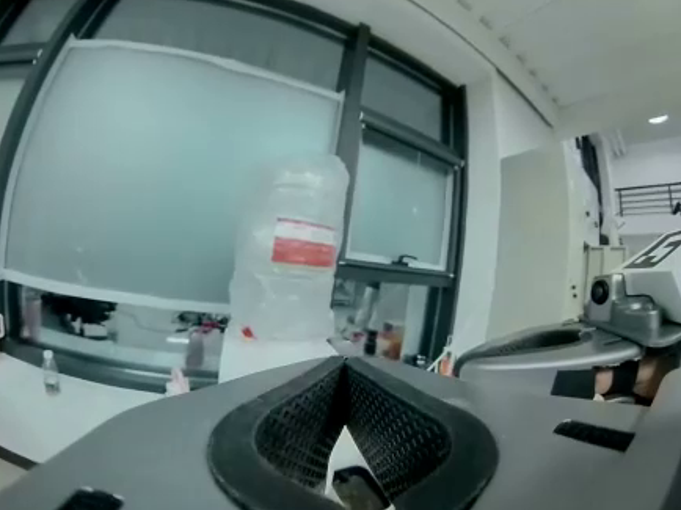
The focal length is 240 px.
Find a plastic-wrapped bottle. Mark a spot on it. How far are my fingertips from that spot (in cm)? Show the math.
Where the fingertips would meet: at (353, 350), depth ~ 11.0 cm
Plastic-wrapped bottle: at (292, 225), depth ~ 50.5 cm
Forward = object depth - fingertip depth = 50.5 - 11.0 = 39.5 cm
Right of the fingertips ~ -10.4 cm
Down from the fingertips ~ -8.8 cm
Straight-line distance = sqrt(forward**2 + right**2 + down**2) = sqrt(39.5**2 + (-10.4)**2 + (-8.8)**2) = 41.8 cm
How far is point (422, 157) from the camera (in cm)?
137.6
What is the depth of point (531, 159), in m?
1.037
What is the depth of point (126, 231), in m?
0.806
